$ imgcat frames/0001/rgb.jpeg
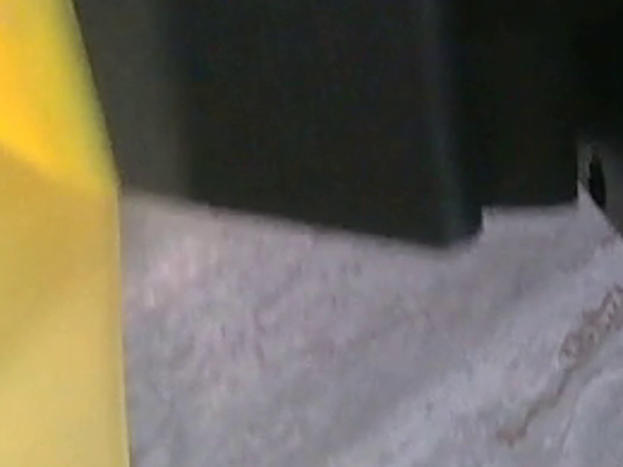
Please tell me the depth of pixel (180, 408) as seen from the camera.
Approx. 0.149 m.
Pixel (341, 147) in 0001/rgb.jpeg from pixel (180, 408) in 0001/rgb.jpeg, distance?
Approx. 0.077 m.
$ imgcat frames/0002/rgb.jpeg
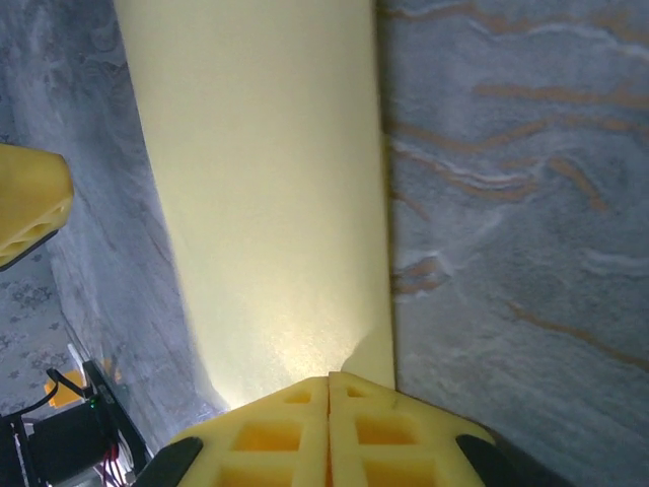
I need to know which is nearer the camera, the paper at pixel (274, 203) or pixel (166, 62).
The paper at pixel (274, 203).
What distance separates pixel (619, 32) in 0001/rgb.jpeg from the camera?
Approx. 0.087 m.
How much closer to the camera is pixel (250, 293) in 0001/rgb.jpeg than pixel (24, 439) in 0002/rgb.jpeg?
0.204 m.
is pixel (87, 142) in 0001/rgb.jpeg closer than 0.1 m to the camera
Yes.
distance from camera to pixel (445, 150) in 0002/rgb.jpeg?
Approx. 0.061 m.
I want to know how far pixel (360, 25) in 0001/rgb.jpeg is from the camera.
Approx. 0.078 m.
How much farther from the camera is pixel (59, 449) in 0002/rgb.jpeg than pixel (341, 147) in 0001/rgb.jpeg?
0.279 m.
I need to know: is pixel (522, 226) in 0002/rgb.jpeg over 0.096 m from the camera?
No.
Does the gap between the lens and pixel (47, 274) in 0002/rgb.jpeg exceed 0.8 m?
No.
